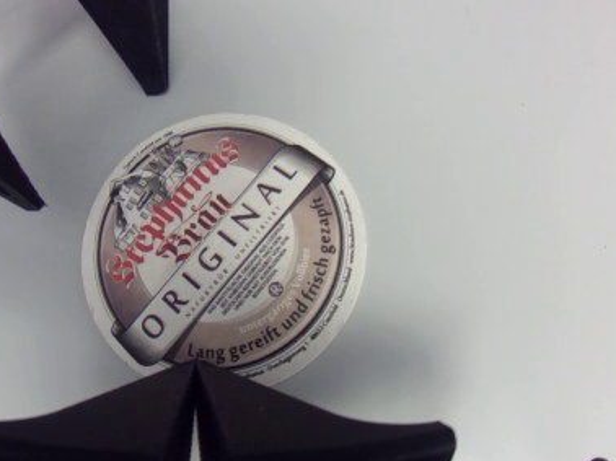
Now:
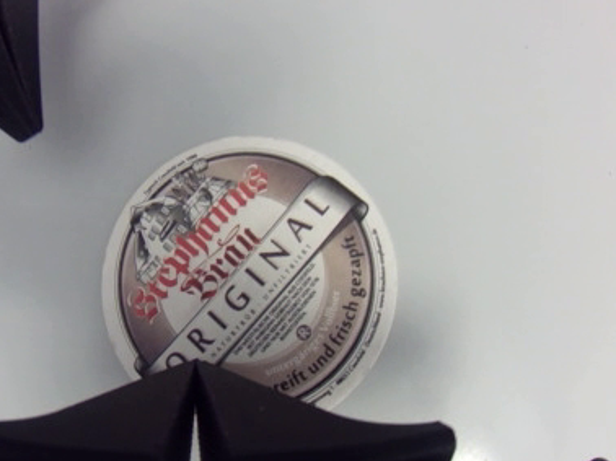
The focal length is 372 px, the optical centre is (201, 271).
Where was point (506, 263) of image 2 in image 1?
[475, 353]
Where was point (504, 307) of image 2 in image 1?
[467, 399]
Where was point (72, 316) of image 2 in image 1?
[37, 379]
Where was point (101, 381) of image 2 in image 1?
hidden
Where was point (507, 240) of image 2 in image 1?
[479, 328]
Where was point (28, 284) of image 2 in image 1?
out of view
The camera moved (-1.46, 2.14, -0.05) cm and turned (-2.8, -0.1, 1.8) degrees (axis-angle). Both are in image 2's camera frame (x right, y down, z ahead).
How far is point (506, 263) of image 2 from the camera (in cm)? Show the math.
Match in image 1: (475, 353)
Lens distortion: too large to triangulate
Estimated depth ≈ 9.3 cm
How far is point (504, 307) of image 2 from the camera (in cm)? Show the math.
Match in image 1: (467, 399)
Lens distortion: too large to triangulate
Estimated depth ≈ 9.2 cm
